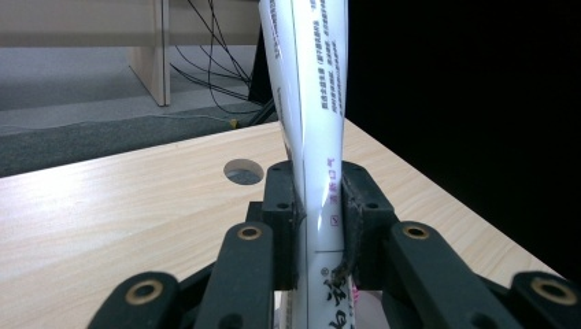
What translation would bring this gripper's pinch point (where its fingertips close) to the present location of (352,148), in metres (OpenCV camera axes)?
(0.087, -0.032, 0.350)

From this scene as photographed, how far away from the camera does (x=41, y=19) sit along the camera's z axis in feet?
3.60

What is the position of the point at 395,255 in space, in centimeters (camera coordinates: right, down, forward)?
(2.4, 2.1, 6.8)

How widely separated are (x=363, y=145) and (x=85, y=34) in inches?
51.19

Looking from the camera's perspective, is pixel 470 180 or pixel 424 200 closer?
pixel 424 200

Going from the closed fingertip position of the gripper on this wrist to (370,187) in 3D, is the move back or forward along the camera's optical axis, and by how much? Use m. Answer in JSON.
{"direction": "back", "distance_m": 0.026}

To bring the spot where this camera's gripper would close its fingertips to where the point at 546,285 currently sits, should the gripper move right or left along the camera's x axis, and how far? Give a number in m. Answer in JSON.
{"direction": "right", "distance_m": 0.041}

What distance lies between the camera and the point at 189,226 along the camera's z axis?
0.29m

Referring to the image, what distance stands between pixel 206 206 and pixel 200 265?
7.0 centimetres

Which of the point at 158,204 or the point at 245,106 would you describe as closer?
the point at 158,204

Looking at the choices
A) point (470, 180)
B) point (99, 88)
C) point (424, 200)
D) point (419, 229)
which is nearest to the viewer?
point (419, 229)

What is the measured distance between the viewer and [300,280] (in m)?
0.09

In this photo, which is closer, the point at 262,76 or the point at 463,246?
the point at 463,246

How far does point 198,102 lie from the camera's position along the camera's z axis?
1689 millimetres

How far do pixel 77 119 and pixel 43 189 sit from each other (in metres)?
1.31

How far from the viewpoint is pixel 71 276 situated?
231 mm

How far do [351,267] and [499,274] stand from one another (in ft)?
1.12

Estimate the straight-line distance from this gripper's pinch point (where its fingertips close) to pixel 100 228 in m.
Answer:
0.24

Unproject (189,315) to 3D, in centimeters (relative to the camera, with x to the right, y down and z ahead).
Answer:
(-2.1, 3.2, 6.3)

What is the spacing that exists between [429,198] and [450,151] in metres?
0.50

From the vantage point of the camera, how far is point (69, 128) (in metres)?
1.29

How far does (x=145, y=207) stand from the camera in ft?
0.97

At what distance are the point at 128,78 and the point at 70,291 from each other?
5.882 feet

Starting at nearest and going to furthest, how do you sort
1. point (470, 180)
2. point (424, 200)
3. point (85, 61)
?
point (424, 200), point (470, 180), point (85, 61)

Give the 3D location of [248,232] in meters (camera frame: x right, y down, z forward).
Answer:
(-0.010, 0.017, 0.073)

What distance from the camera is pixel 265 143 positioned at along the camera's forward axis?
1.409 feet

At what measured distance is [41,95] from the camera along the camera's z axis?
142.1cm
